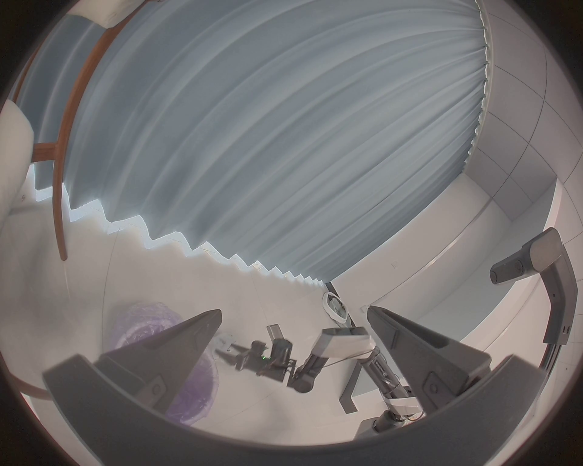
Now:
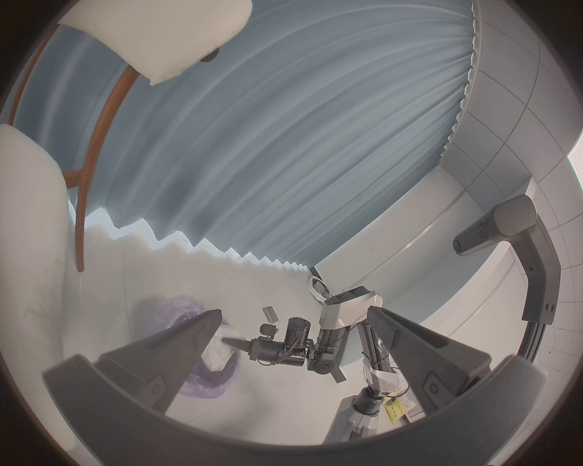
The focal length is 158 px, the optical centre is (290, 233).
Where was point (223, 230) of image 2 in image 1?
[227, 234]
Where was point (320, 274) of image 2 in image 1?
[337, 290]
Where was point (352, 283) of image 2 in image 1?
[372, 301]
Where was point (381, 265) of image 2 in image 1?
[404, 282]
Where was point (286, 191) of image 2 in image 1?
[299, 192]
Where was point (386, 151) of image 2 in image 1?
[411, 152]
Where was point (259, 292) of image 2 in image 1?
[265, 307]
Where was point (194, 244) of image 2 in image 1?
[193, 247]
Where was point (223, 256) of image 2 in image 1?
[227, 263]
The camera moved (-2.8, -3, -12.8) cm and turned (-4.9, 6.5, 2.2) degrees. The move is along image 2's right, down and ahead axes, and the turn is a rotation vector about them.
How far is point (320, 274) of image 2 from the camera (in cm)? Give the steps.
In image 1: (337, 290)
Lens distortion: small
Corrected for the turn = (337, 290) rotated by (4.9, -6.5, -2.2) degrees = (319, 272)
Parallax in y = 272 - 274 = -2 px, too small to triangulate
Estimated depth ≈ 228.3 cm
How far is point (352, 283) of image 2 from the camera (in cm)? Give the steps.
In image 1: (372, 301)
Lens distortion: too large to triangulate
Estimated depth ≈ 209.8 cm
